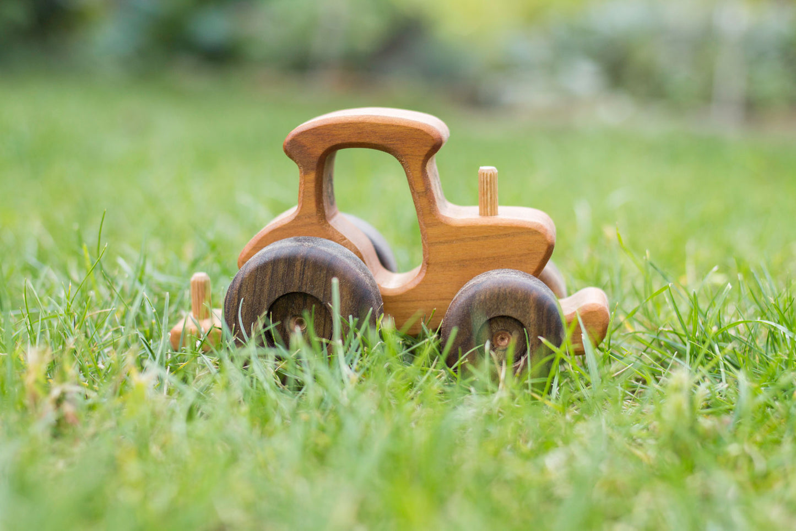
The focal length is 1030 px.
### Depth estimate for the wooden toy tractor, please. Use meters. Digits only.
0.485

### Work out how far the rear wheel located at (298, 289) is from the small wooden peg located at (199, 317). Use meters. Digits only.
0.070

### How far are the front wheel located at (504, 320) and the wooden toy tractor located at (450, 277) from each other? Use meters. Digits only.
0.039

### How far does the small wooden peg located at (199, 317) lie from the point of view of this shot? Use meters. Digits only.
0.506

### Find the distance between the front wheel located at (504, 320) and the camera. Use meters. Digits only.
0.461

### The surface at (48, 322) and the surface at (349, 298): distance? Use meters. Digits only.
0.147

